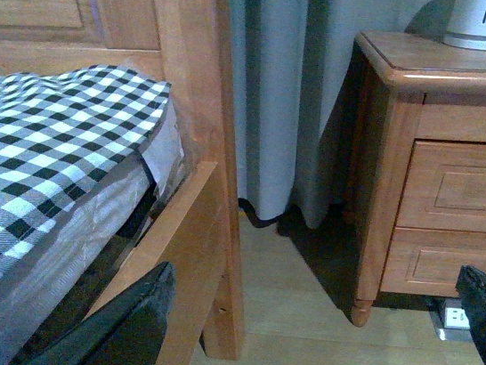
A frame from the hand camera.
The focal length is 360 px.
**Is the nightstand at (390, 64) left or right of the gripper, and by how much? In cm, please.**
12.3 centimeters right, more or less.

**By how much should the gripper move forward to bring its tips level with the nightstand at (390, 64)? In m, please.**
About 0.381 meters, forward only.

